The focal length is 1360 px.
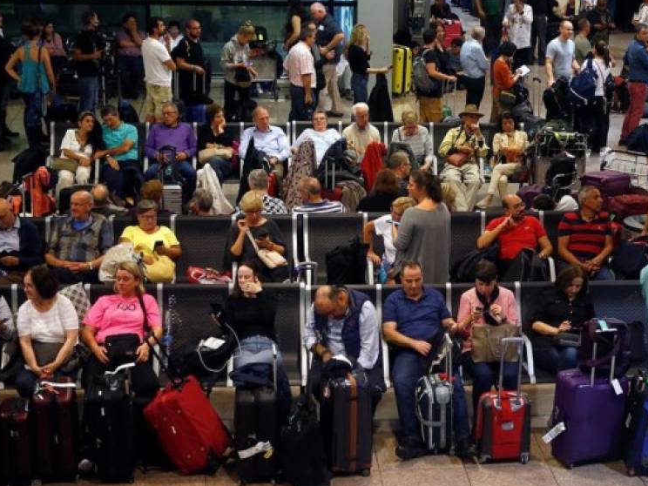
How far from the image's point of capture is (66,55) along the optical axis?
18.5 metres

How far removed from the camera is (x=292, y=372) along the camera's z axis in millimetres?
9091

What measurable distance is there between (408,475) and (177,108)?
20.5 ft

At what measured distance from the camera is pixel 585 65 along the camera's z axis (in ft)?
53.5

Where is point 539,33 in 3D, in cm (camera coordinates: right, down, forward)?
(376, -366, 2361)

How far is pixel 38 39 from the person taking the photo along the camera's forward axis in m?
16.7

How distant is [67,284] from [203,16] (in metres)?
11.7

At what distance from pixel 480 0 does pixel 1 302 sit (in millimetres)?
16070

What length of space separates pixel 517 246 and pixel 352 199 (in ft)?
7.31

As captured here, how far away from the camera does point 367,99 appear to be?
17695mm

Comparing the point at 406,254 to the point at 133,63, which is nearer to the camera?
the point at 406,254

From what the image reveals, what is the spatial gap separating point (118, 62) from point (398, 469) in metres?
11.6

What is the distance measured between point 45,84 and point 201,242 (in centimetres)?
637

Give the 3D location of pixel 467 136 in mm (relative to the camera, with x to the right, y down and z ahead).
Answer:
(1438, -1071, 13596)

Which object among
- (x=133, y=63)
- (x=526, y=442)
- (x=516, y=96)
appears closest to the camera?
(x=526, y=442)

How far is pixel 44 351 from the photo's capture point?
872 centimetres

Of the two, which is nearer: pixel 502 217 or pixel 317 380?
pixel 317 380

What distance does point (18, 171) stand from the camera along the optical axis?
42.9ft

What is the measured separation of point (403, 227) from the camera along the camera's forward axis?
9.66 meters

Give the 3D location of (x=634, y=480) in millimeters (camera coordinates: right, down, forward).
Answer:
(1913, 1463, 8332)

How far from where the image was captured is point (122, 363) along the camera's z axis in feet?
28.2

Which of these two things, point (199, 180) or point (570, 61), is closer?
point (199, 180)

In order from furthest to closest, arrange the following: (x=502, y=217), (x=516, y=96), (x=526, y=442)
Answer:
(x=516, y=96)
(x=502, y=217)
(x=526, y=442)
